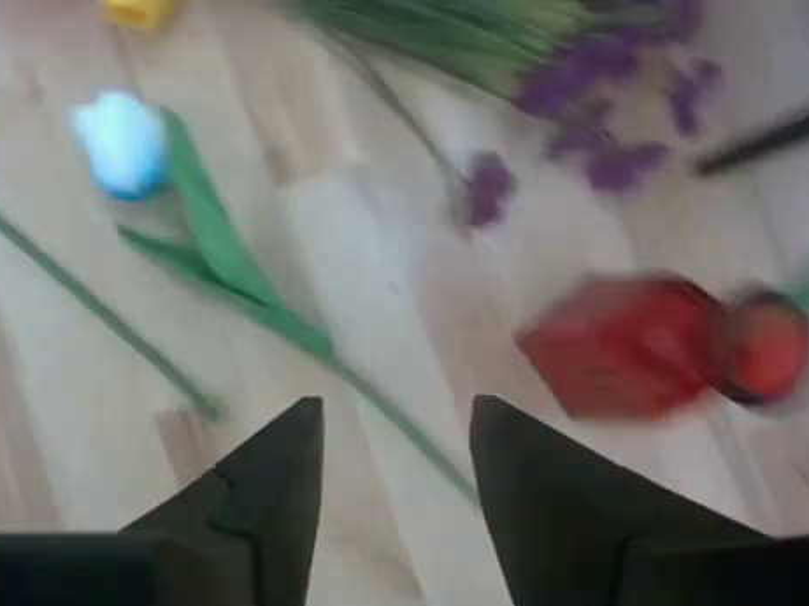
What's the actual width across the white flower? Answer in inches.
Approx. 1.3 in.
